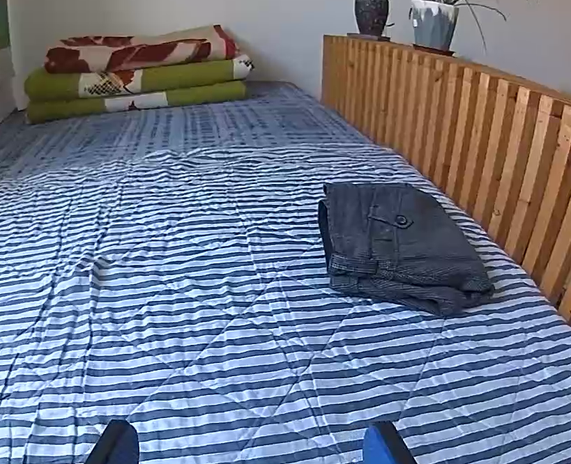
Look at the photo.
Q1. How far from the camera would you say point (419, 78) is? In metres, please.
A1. 0.904 m.

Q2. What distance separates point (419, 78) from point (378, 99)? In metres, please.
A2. 0.232 m.

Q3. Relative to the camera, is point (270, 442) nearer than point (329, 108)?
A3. Yep.

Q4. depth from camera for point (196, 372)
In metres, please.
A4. 0.391 m.

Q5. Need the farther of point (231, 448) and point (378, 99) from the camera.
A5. Point (378, 99).

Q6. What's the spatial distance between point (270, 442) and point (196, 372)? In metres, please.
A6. 0.107 m.

